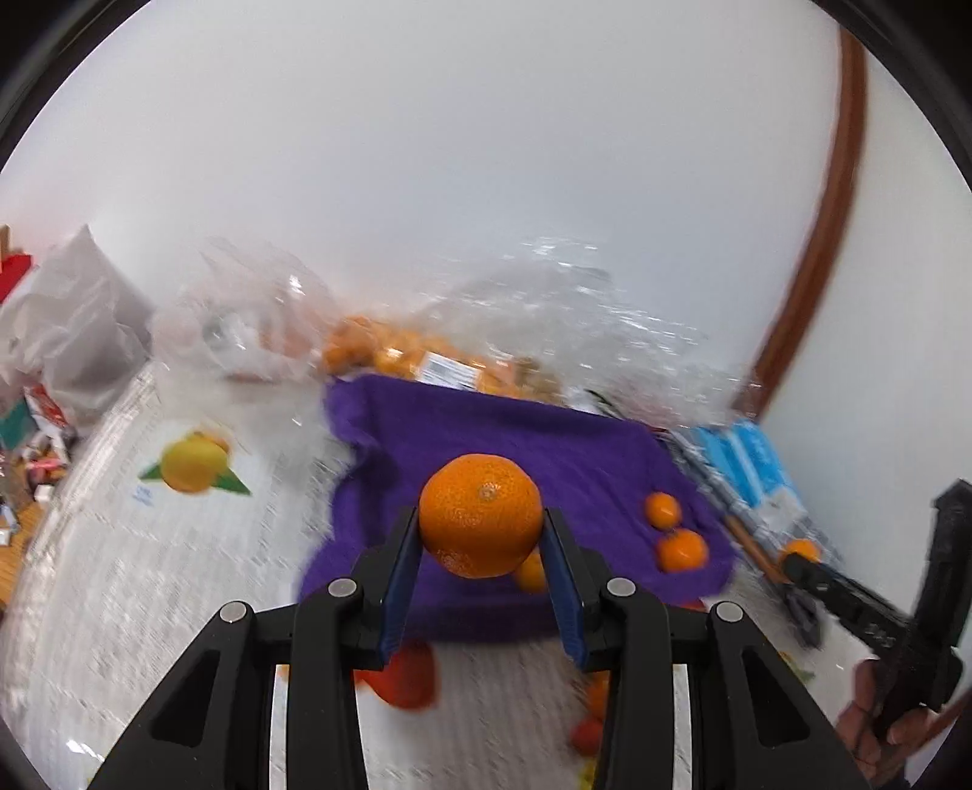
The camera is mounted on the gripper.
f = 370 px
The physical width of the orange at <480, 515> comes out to 38 mm.
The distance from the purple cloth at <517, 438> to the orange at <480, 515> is 265 mm.
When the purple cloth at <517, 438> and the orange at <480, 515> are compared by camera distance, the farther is the purple cloth.
